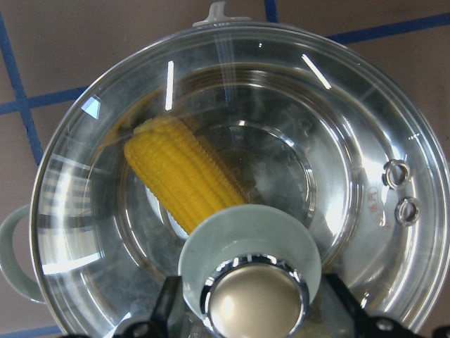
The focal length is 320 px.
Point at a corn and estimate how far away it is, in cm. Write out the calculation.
Pixel: (194, 186)
Edge pixels: (156, 196), (211, 148)
Size in the image = √((211 - 156)² + (196 - 148)²) = 73 px
True size ≈ 5.5 cm
Distance from the camera = focal length × true size / size in the image = 320 × 5.5 / 73 = 24.1 cm
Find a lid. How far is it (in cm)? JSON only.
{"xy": [319, 140], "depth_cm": 25.3}
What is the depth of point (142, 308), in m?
0.231
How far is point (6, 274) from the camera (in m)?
0.205
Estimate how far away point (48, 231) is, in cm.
18.5
